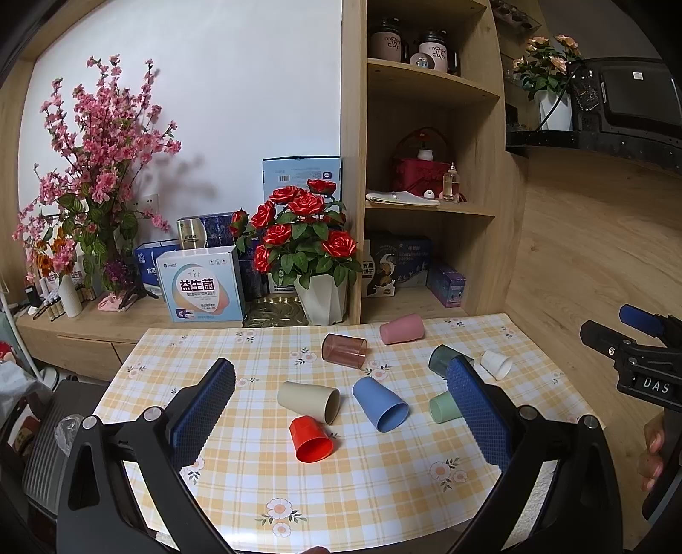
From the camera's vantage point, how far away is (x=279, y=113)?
2.663 ft

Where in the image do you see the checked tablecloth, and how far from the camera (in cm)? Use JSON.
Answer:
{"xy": [362, 473], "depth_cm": 34.7}

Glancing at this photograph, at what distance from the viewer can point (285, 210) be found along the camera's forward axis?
60.8 centimetres

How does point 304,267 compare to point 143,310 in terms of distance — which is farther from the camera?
point 143,310

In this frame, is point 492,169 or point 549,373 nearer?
point 549,373

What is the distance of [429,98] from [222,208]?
2.859 feet

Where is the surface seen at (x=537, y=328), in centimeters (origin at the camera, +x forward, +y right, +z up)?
(63.7, 61.7, -14.1)

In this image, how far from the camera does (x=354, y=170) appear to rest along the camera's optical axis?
63.8 cm

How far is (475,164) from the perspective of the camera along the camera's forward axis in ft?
2.37

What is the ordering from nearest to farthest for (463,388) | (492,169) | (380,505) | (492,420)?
(492,420)
(463,388)
(380,505)
(492,169)

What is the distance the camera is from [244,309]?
84.8 centimetres

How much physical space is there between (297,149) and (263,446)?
929 millimetres

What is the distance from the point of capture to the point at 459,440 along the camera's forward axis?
391 millimetres

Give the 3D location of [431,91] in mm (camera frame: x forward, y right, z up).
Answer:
(624, 288, 599)

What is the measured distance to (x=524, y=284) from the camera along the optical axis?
27.75 inches

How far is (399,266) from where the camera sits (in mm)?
1010

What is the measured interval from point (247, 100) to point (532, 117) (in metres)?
1.27

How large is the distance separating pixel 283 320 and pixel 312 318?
0.11 metres
